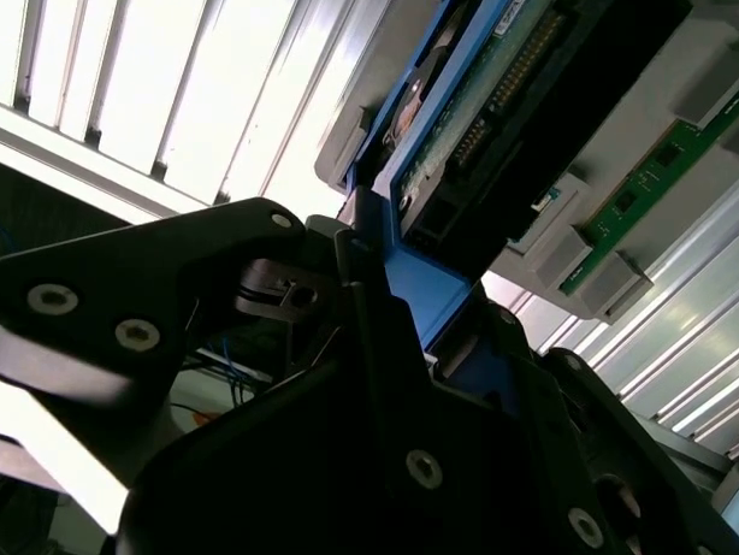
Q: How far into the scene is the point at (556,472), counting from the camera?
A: 0.074 m
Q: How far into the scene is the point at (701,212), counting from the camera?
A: 0.272 m
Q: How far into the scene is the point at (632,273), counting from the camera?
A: 0.270 m
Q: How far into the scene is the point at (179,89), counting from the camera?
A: 0.252 m
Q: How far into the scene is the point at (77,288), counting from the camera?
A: 0.069 m
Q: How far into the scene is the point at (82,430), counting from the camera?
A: 0.062 m
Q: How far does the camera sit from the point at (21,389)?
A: 0.063 m
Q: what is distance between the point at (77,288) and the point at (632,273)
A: 0.278 m
